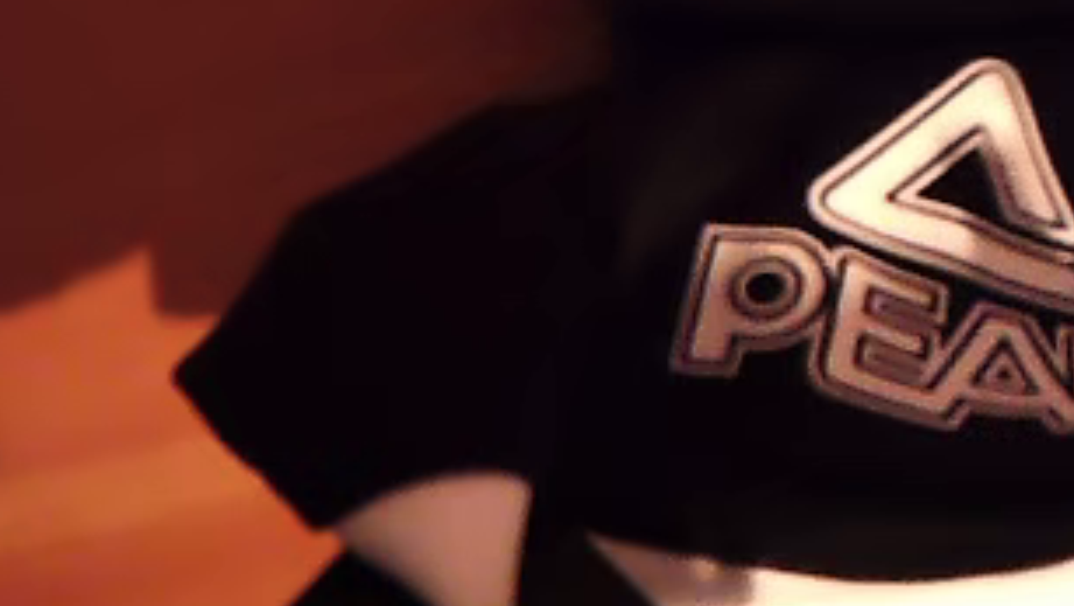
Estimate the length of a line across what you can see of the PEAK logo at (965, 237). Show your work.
Real size ≈ 3.9 cm
Edge pixels: (965, 71), (965, 422)
Size in the image = 422 − 71 = 351 px
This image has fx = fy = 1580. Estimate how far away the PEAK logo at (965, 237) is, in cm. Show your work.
Depth = focal length × real size ÷ size in the image = 1580 × 3.9 ÷ 351 = 17.6 cm
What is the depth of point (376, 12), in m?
0.20
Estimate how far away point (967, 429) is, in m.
0.17
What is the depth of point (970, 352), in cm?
17.3
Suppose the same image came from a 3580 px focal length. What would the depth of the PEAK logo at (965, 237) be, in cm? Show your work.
Depth = focal length × real size ÷ size in the image = 3580 × 3.9 ÷ 351 = 39.8 cm
